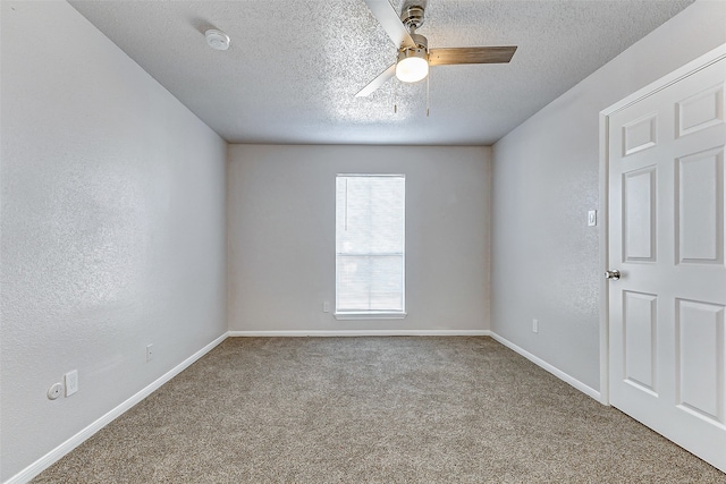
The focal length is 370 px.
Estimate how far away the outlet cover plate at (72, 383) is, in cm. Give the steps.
Edges: (70, 370), (71, 395)
Real size ≈ 13.0 cm
Size in pixels = sqrt((71 - 70)^2 + (395 - 370)^2) = 25 px
Depth = focal length * real size / size in pixels = 370 * 13.0 / 25 = 192.4 cm
